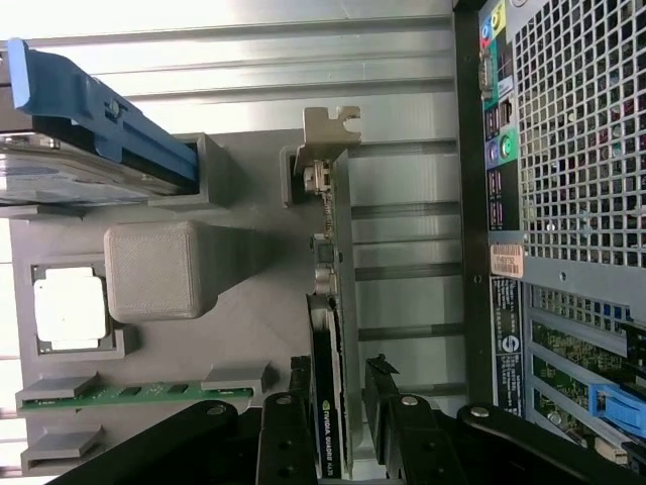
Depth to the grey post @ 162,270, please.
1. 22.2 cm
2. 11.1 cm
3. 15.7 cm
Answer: 2.
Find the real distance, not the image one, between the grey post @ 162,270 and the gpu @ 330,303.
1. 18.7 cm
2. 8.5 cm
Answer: 2.
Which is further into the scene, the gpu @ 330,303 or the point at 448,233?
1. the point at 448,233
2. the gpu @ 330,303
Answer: 1.
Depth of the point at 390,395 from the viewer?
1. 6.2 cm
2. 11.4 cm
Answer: 2.
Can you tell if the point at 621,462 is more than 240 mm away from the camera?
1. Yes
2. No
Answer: 2.
